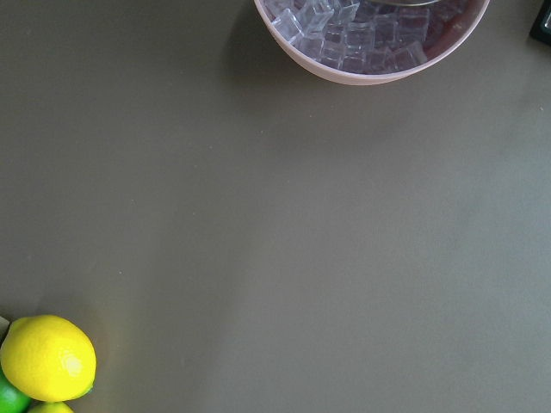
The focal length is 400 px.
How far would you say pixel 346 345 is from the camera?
1.304 ft

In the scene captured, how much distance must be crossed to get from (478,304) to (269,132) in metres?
0.271

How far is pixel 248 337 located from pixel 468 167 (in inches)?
11.04

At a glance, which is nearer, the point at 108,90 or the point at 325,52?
the point at 325,52

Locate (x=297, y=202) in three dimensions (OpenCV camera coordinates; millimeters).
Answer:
(21, -3, 402)

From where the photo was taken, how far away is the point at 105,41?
1.335 feet

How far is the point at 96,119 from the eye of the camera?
40.5cm

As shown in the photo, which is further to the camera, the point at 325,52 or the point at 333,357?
the point at 333,357

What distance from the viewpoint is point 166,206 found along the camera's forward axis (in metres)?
0.402

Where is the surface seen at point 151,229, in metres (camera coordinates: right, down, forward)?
(-0.126, 0.024, 0.402)

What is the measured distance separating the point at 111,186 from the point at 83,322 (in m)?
0.139

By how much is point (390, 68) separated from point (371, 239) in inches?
6.42

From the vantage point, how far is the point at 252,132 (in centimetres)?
40.4

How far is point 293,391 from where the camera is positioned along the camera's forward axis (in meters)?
0.396

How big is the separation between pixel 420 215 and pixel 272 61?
21.7 cm

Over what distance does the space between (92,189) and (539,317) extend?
1.534 feet

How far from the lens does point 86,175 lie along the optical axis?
1.323 ft

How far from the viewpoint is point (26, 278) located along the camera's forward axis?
401mm

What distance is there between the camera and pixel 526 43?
40.5 cm

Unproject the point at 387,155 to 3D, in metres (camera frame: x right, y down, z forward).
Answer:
(0.112, -0.051, 0.402)

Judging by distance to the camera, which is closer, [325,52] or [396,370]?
[325,52]
